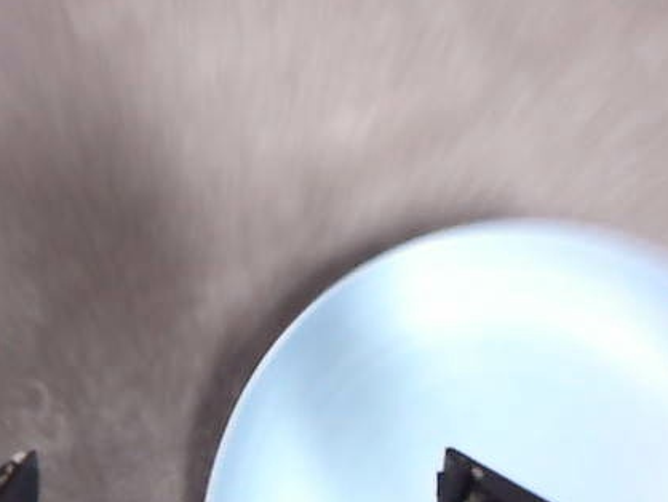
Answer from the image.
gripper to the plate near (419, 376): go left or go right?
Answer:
right
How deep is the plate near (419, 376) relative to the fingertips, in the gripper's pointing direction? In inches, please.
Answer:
4.0 in
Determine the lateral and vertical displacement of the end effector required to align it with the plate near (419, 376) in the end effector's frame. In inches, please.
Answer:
right by 2.3 in, down by 1.0 in
